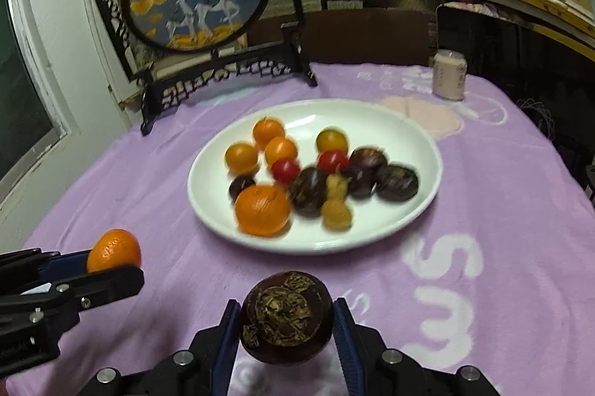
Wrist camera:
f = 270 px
Can you tell me if the orange seen at column 118, row 247 is right or left of the dark chestnut seen at column 286, row 312 in this shot? -> left
Taking the orange seen at column 118, row 247 as reference, does the plate seen at column 369, row 125 lie to the right or left of it in the picture? -> right
Is the dark chestnut seen at column 286, row 312 narrow enough relative to a 1.8 cm gripper opening? -> no
With respect to the camera, is the plate seen at column 369, row 125 moved farther or closer when it's brought to the orange seen at column 118, row 247? -> closer
Look at the plate seen at column 369, row 125. Is the dark chestnut seen at column 286, row 312 closer to the camera than that, or farther? -> closer
